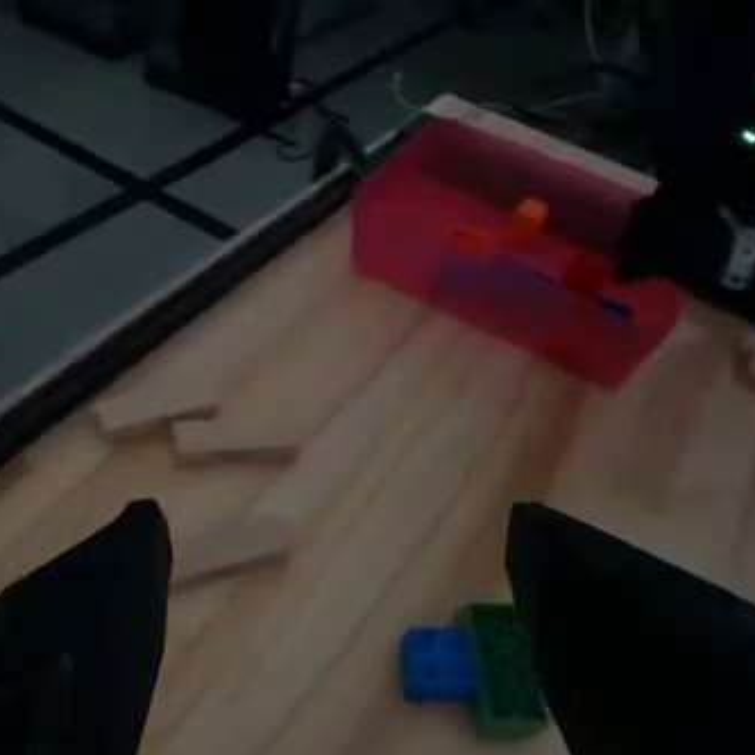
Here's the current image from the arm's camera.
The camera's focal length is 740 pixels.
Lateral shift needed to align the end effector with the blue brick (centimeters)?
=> 7 centimeters right to line up with the blue brick.
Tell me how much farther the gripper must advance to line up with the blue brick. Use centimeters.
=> The blue brick: 21 centimeters.
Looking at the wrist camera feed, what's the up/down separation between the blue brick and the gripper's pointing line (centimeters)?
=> Estimate: 19 centimeters down.
